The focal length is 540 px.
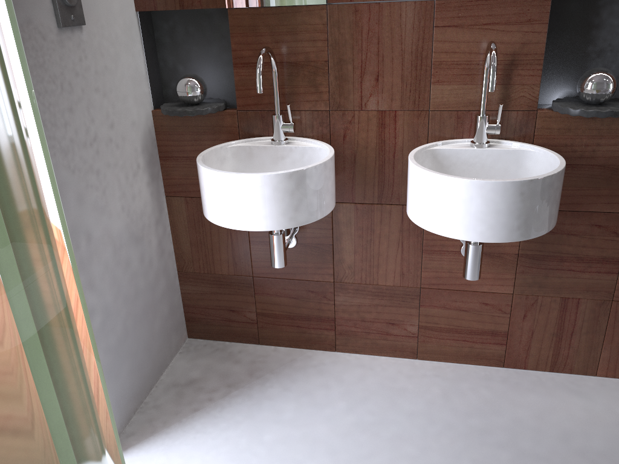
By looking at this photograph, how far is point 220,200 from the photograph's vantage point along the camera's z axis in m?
1.50

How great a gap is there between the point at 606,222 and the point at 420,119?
675 millimetres

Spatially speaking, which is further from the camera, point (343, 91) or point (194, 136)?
point (194, 136)

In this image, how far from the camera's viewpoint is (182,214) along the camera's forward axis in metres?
2.01

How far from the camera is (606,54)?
5.29ft

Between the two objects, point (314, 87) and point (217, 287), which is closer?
point (314, 87)

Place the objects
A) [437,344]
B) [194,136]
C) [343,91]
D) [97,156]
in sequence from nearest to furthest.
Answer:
[97,156] < [343,91] < [194,136] < [437,344]

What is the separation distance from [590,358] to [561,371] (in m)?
0.11

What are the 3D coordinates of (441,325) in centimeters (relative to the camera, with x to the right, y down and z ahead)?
(49, 35, 198)

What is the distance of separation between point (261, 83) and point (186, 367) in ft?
3.77

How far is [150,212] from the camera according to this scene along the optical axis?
1.89m

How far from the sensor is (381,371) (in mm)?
2008

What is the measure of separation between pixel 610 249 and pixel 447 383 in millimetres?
712

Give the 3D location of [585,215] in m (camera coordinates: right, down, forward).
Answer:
(0.88, -0.05, 1.70)

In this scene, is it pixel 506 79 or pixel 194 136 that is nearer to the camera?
pixel 506 79

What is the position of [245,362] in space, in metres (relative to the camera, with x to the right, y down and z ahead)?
(-0.25, 0.51, 2.09)

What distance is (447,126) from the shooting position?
66.1 inches

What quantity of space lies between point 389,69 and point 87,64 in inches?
34.7

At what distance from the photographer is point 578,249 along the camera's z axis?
5.75 ft

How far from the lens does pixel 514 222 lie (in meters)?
1.35

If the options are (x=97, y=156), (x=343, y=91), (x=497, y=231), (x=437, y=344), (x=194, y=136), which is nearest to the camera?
(x=497, y=231)

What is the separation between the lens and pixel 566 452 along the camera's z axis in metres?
1.63

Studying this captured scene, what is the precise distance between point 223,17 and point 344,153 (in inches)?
24.1
